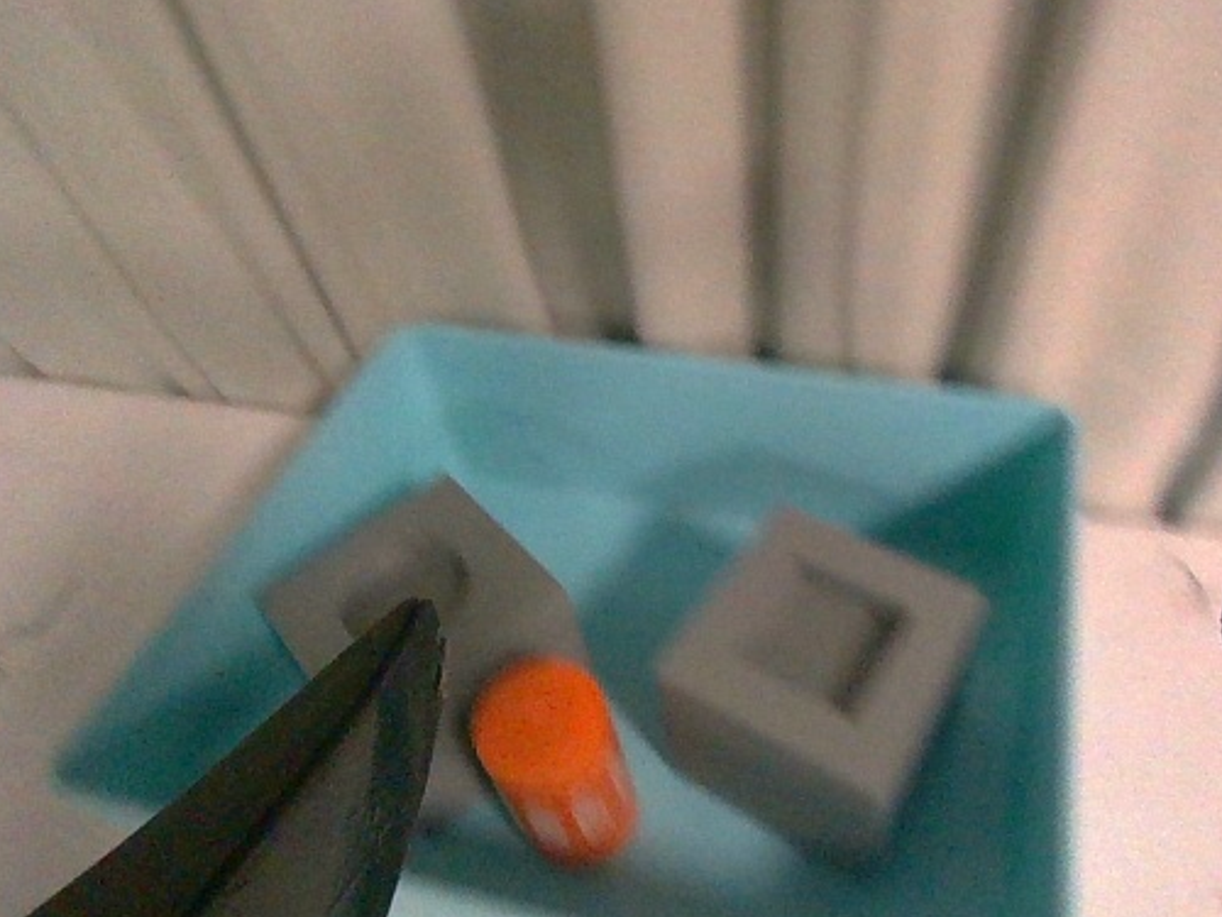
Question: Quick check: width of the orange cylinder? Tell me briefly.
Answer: Around 4.3 cm across.

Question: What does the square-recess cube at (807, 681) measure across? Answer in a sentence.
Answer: My estimate is 9.1 cm.

